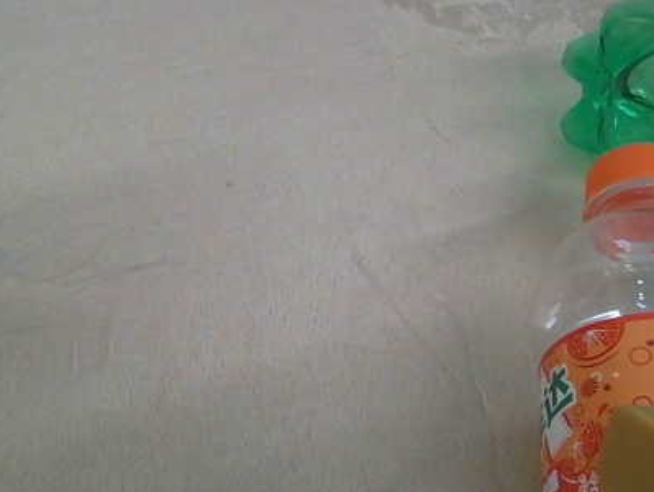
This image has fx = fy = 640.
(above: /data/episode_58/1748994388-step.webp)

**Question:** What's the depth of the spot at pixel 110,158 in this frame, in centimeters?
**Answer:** 22.5 centimetres

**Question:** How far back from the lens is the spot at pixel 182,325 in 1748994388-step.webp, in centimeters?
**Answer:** 18.8 centimetres

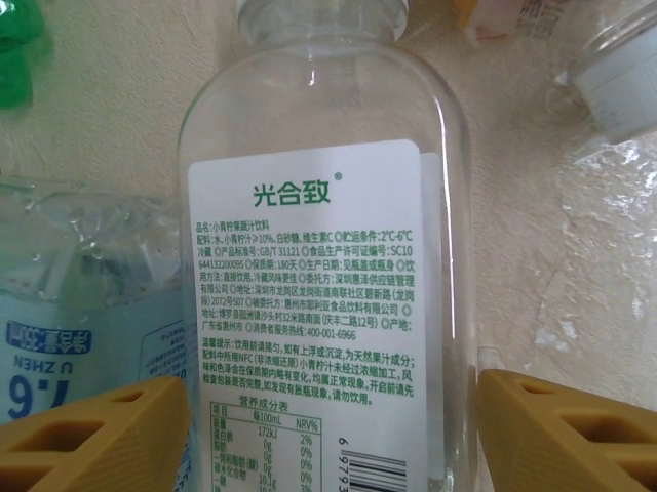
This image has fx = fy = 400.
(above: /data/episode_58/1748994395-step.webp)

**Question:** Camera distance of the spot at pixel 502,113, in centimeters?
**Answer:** 11.0 centimetres

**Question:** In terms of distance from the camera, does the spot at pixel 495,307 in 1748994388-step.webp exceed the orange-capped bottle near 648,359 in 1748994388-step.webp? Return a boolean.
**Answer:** true

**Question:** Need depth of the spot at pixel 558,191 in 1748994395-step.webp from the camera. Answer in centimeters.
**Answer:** 10.8 centimetres

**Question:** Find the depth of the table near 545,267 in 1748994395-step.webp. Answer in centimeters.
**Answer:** 11.0 centimetres

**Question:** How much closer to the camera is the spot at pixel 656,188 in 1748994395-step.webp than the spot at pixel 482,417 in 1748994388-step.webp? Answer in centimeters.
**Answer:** 8.1 centimetres

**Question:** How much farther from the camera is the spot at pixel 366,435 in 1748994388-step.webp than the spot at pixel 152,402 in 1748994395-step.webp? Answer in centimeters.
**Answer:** 9.8 centimetres

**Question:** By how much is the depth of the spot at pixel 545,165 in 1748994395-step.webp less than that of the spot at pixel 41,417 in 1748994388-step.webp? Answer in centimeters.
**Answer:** 5.7 centimetres

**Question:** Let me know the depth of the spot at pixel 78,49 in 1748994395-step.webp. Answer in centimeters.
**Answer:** 14.0 centimetres

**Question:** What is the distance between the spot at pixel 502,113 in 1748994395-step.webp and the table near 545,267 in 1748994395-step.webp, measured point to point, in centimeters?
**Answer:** 4.4 centimetres

